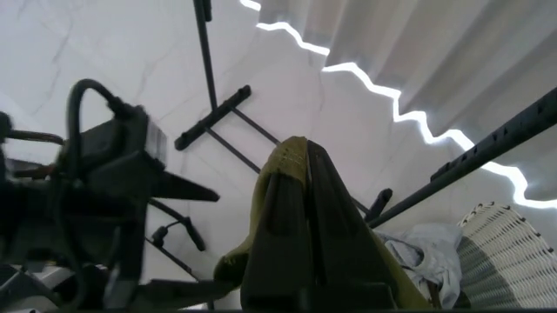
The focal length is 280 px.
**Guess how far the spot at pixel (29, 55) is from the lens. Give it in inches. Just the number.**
49.0

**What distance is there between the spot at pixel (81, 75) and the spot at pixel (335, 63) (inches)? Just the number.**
45.2

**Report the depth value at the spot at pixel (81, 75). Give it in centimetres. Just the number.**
121.2

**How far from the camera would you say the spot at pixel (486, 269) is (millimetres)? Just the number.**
703

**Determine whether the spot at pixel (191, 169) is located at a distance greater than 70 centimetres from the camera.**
Yes

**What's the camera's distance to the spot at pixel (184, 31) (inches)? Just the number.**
54.1

